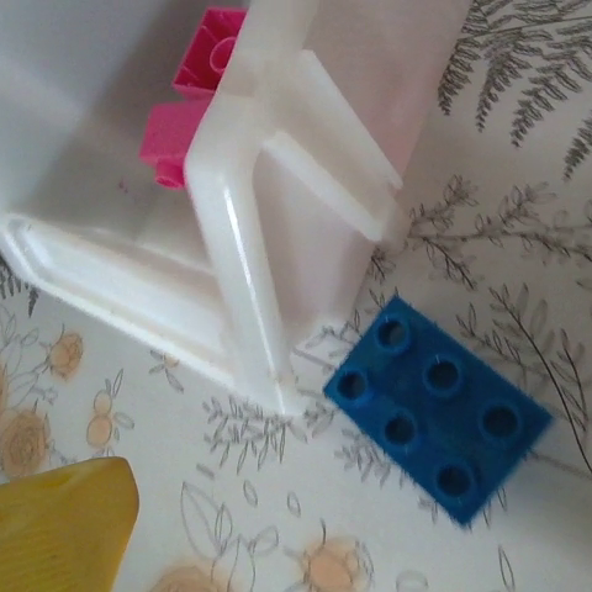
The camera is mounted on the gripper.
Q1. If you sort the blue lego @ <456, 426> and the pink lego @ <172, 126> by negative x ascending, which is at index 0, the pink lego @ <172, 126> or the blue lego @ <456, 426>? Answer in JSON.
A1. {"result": "the blue lego"}

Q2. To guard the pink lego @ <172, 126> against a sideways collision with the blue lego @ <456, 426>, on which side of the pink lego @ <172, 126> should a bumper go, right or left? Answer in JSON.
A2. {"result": "right"}

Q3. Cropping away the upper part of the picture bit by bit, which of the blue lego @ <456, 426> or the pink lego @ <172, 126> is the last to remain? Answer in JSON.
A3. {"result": "the blue lego"}

